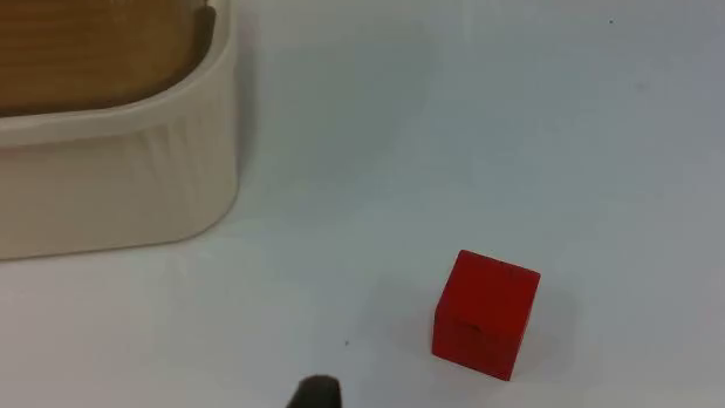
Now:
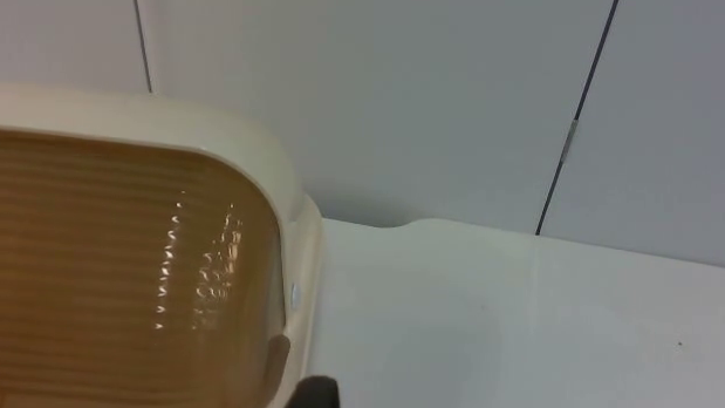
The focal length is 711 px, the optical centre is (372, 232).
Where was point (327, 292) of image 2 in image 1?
[259, 38]
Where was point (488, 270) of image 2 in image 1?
out of view
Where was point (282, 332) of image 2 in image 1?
[206, 3]
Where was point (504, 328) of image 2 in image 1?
[439, 39]
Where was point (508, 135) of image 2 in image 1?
out of view
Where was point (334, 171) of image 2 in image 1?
out of view
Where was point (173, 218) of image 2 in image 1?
out of view
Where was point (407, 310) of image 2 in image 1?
[342, 39]
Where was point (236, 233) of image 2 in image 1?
out of view
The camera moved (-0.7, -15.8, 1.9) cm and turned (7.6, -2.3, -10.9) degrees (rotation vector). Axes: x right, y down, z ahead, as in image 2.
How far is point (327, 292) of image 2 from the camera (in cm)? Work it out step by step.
Match in image 1: (259, 38)
Lens distortion: small
With the camera's turn undone = (259, 38) rotated by (-7.6, 2.3, 10.9) degrees = (319, 122)
Parallax in y = 122 - 292 = -170 px
Pixels from centre = 122 - 232 = -110 px
Depth = (focal length · move down - pixels from centre · move ahead) / parallax = (711 · (-15.8) - (-110) · 1.9) / (-170) = (-11233.8 - (-209)) / (-170) = -11024.8 / (-170) = 64.9 cm
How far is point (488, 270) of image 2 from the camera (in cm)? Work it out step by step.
Match in image 1: out of view, so can't triangulate
Depth ≈ 69.2 cm
